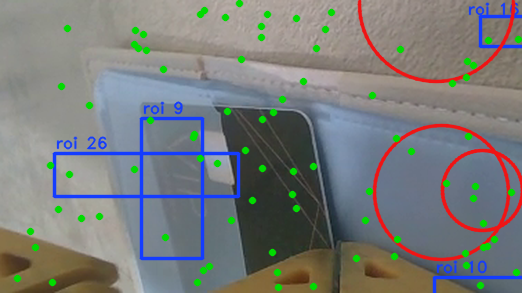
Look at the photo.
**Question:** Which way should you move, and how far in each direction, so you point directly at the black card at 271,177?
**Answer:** That's 1.3 cm left and 0.9 cm up.

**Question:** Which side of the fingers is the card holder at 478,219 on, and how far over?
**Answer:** Estimate: 1.9 cm right.

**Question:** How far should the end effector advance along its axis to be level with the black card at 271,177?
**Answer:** I'd say 1.4 cm.

